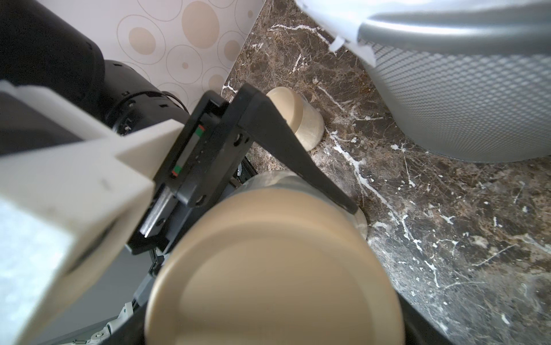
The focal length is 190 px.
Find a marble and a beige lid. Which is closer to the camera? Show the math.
Marble: at (460, 218), depth ~ 24.5 cm
Beige lid: at (285, 99), depth ~ 29.9 cm
Compare the depths: 24.5 < 29.9
Closer: marble
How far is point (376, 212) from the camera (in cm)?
30.4
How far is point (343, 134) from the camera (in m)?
0.352
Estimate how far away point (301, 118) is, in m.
0.301
